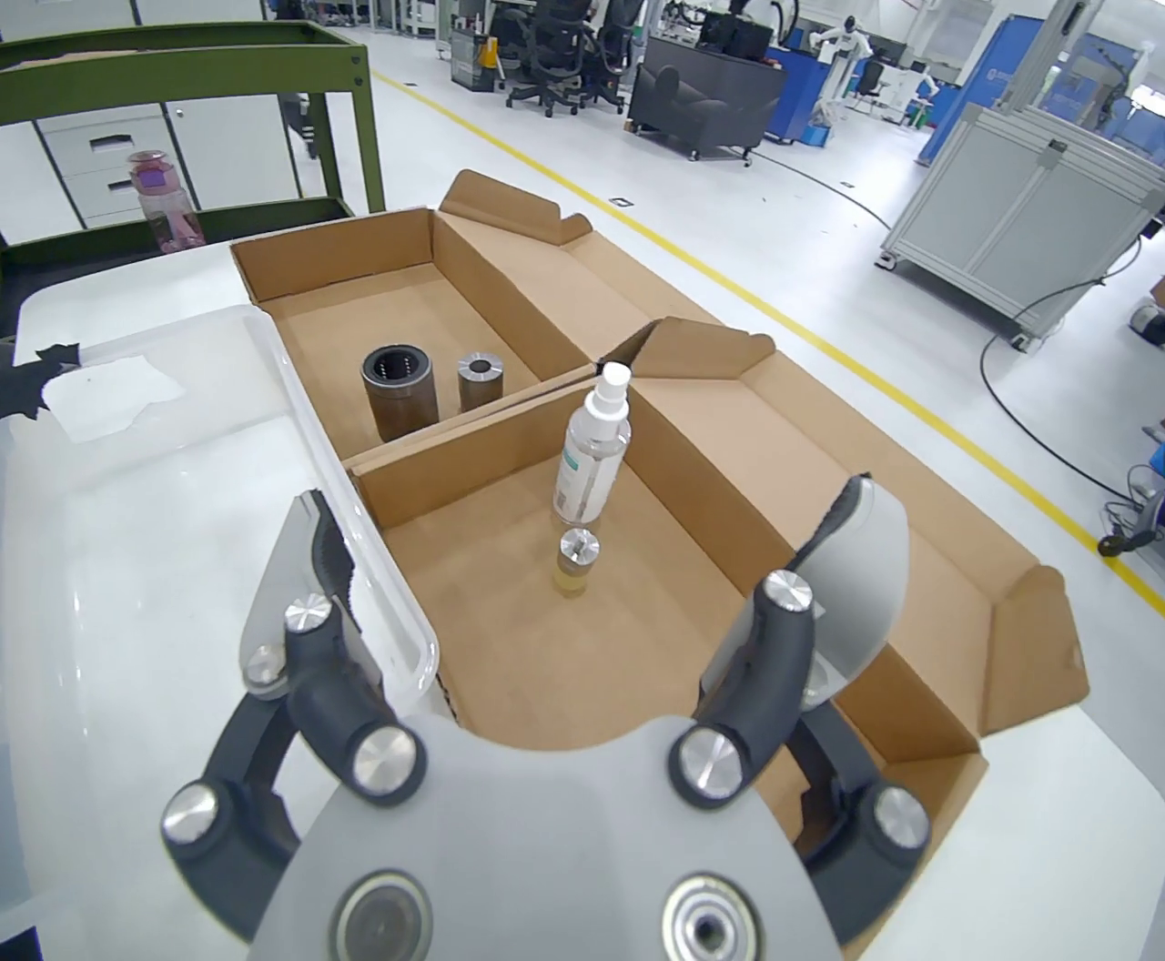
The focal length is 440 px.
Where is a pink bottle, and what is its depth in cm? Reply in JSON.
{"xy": [167, 208], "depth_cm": 66.7}
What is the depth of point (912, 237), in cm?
228.8
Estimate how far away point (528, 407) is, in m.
0.320
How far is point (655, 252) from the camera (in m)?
2.039
